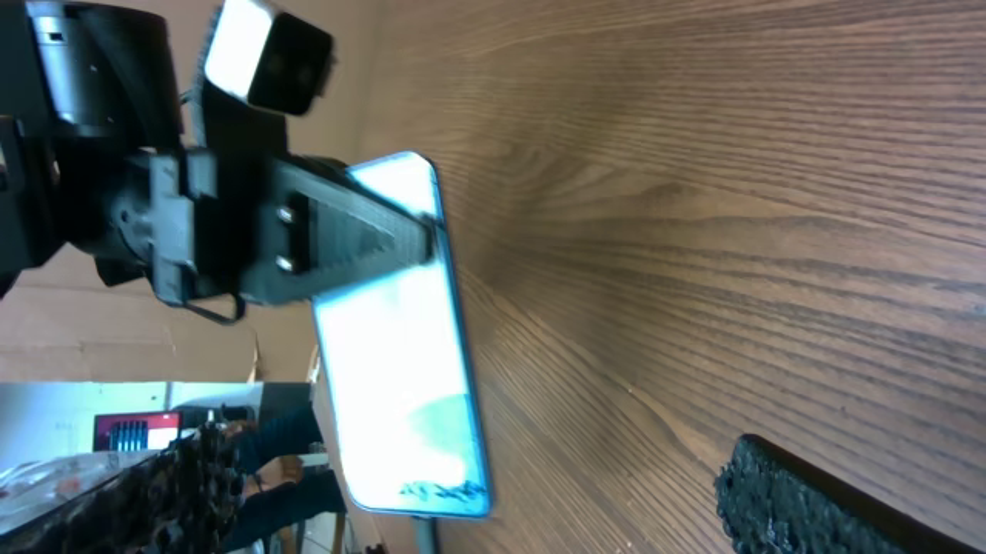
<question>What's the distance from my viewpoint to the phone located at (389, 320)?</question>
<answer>21.6 cm</answer>
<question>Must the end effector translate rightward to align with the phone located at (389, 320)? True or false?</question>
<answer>false</answer>
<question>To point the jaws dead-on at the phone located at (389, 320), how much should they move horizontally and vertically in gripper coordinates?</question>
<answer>left 4.4 cm, then down 3.6 cm</answer>
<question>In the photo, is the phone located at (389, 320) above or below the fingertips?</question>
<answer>above</answer>
